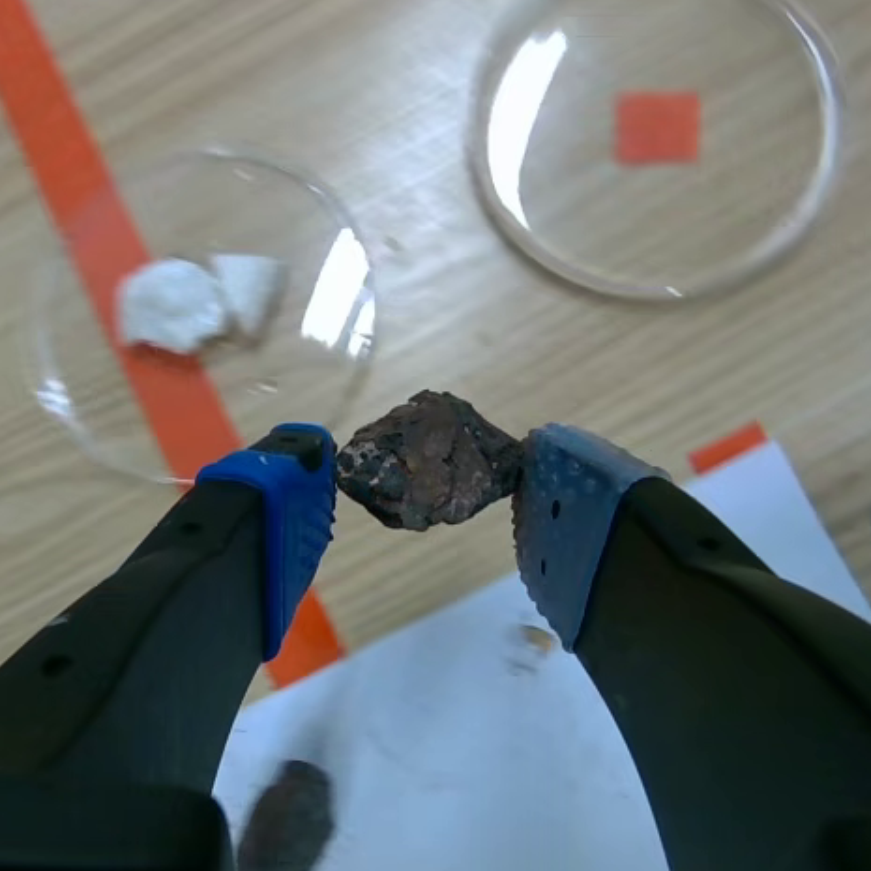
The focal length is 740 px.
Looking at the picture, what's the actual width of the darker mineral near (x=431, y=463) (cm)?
Something like 2.7 centimetres.
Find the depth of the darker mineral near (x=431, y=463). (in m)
That's 0.144 metres.
